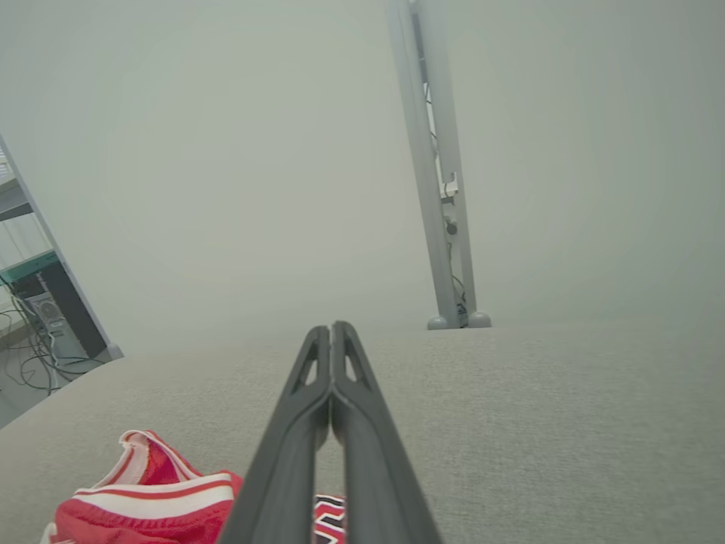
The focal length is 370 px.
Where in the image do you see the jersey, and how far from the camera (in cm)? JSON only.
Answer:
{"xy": [153, 498], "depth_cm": 18.7}

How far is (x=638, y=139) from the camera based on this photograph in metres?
0.557

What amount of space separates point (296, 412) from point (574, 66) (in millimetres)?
641

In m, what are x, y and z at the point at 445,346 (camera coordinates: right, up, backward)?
(0.086, -0.079, -0.398)

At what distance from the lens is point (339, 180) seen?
686 mm

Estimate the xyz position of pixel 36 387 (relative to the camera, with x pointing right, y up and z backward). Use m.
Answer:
(-1.276, -0.450, -1.296)

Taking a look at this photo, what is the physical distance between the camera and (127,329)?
0.981 metres

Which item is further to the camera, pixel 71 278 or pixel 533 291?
pixel 71 278

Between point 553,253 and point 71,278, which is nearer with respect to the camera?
point 553,253

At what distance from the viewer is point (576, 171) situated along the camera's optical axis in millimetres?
590

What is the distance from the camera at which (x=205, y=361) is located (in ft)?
1.668

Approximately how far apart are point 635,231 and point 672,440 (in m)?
0.447

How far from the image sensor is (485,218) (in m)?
0.651

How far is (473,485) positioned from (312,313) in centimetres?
59.8

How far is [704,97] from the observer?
52.2cm

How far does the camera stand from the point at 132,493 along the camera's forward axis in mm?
186

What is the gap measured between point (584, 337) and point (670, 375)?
0.258ft

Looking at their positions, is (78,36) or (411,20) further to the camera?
(78,36)
